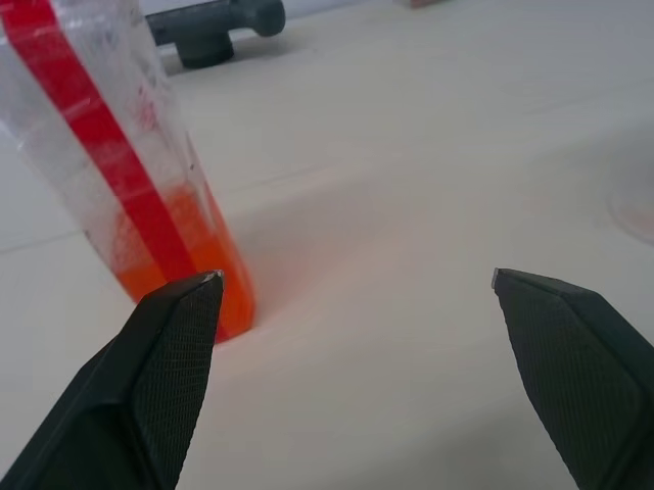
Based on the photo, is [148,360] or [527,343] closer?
[148,360]

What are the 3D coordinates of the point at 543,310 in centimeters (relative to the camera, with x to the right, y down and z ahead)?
(4.3, 1.3, 8.1)

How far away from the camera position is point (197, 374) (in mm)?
81

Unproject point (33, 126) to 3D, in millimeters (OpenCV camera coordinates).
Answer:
(-80, -33, 108)

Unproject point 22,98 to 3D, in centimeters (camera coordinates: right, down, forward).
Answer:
(-8.0, -3.9, 10.4)

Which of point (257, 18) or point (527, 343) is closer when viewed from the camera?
point (527, 343)

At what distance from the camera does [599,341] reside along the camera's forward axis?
0.213ft

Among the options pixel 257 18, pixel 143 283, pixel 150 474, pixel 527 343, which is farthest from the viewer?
pixel 257 18

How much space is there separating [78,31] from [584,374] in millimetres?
136

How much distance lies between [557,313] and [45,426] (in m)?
0.09

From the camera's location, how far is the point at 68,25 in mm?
100

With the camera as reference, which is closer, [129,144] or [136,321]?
[136,321]

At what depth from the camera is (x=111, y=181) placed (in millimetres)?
124

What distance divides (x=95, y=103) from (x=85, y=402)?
0.286 feet

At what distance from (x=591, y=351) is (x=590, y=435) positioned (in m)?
0.01

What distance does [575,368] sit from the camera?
7.0cm

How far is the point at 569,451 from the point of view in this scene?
0.236ft

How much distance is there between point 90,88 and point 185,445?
0.311ft

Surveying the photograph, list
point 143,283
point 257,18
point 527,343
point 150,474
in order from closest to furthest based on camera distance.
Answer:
point 150,474 < point 527,343 < point 143,283 < point 257,18

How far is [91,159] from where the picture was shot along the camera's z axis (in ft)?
0.39

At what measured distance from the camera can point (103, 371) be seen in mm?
61

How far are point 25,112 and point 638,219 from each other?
252mm

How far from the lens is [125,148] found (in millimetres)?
120
